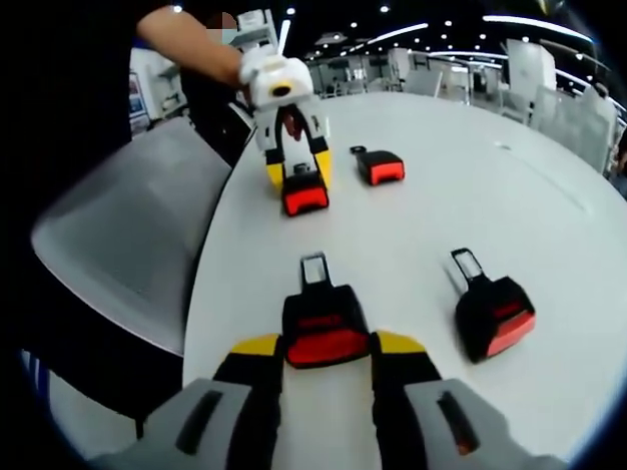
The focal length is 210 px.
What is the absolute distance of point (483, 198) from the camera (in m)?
0.196

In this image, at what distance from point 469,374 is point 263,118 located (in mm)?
333

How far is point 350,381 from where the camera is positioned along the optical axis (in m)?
0.104

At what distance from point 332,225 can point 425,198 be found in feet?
0.377

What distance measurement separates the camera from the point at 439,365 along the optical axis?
0.311 ft

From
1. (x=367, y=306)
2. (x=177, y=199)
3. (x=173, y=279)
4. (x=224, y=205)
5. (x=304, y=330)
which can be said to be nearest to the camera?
(x=304, y=330)

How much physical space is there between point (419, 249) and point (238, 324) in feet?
0.537

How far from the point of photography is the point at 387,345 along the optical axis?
0.087m

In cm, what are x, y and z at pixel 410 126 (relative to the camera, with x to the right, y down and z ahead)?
(24.8, -28.4, 45.6)

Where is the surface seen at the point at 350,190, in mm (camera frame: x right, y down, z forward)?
(46, -56, 261)

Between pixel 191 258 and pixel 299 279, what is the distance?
0.505ft

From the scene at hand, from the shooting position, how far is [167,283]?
17.8 centimetres

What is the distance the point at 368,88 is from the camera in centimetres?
418.5

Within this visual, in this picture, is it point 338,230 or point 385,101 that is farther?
point 385,101

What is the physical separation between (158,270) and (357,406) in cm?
21.4

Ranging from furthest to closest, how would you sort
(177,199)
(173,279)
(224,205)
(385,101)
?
(385,101) > (224,205) > (177,199) > (173,279)

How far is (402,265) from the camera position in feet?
0.525

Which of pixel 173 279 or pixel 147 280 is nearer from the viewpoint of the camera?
pixel 147 280

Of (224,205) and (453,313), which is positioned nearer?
(453,313)

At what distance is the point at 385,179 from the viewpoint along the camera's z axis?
247 mm

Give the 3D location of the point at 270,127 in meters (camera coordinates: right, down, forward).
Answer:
(-0.057, -0.141, 0.250)

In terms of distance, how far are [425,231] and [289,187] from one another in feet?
0.495

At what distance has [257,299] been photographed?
0.166 meters
